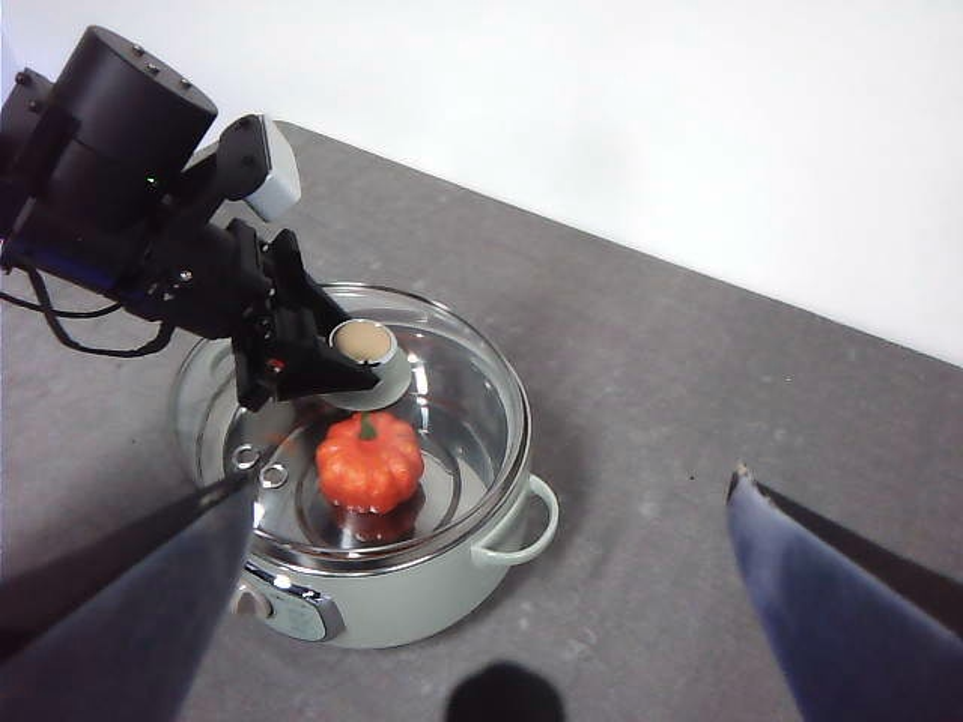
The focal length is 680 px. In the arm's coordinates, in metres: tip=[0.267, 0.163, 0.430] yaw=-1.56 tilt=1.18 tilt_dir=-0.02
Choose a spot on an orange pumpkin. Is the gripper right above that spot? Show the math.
Orange pumpkin: pixel (369, 459)
Spot straight below the gripper: below the image
Error right in the image: about -0.067 m
Error up in the image: about 0.234 m
Image right, in the arm's axes = (cos(yaw), sin(yaw)) = (cos(-1.56), sin(-1.56)) = (0.011, -1.000)
Image up, in the arm's axes = (-sin(yaw), cos(yaw)) = (1.000, 0.011)
Move = error right * image right + error up * image up = -0.067 * (0.011, -1.000) + 0.234 * (1.000, 0.011) = (0.233, 0.070) m
Target = tip + move = (0.267, 0.163) + (0.233, 0.070) = (0.500, 0.233) m
Length of the move = sqrt(0.233^2 + 0.070^2) = 0.243 m
Lined up (within 0.02 m)? 0.243 >= 0.02, so no
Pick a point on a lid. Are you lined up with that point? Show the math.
Lid: pixel (459, 384)
Spot straight below the gripper: below the image
Error right in the image: about -0.004 m
Error up in the image: about 0.312 m
Image right, in the arm's axes = (cos(yaw), sin(yaw)) = (cos(-1.56), sin(-1.56)) = (0.011, -1.000)
Image up, in the arm's axes = (-sin(yaw), cos(yaw)) = (1.000, 0.011)
Move = error right * image right + error up * image up = -0.004 * (0.011, -1.000) + 0.312 * (1.000, 0.011) = (0.312, 0.007) m
Target = tip + move = (0.267, 0.163) + (0.312, 0.007) = (0.579, 0.170) m
Length of the move = sqrt(0.312^2 + 0.007^2) = 0.312 m
Lined up (within 0.02 m)? 0.312 >= 0.02, so no
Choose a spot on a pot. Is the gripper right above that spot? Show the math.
Pot: pixel (453, 588)
Spot straight below the gripper: below the image
Error right in the image: about 0.000 m
Error up in the image: about 0.145 m
Image right, in the arm's axes = (cos(yaw), sin(yaw)) = (cos(-1.56), sin(-1.56)) = (0.011, -1.000)
Image up, in the arm's axes = (-sin(yaw), cos(yaw)) = (1.000, 0.011)
Move = error right * image right + error up * image up = 0.000 * (0.011, -1.000) + 0.145 * (1.000, 0.011) = (0.145, 0.002) m
Target = tip + move = (0.267, 0.163) + (0.145, 0.002) = (0.412, 0.165) m
Length of the move = sqrt(0.145^2 + 0.002^2) = 0.145 m
Lined up (within 0.02 m)? 0.145 >= 0.02, so no
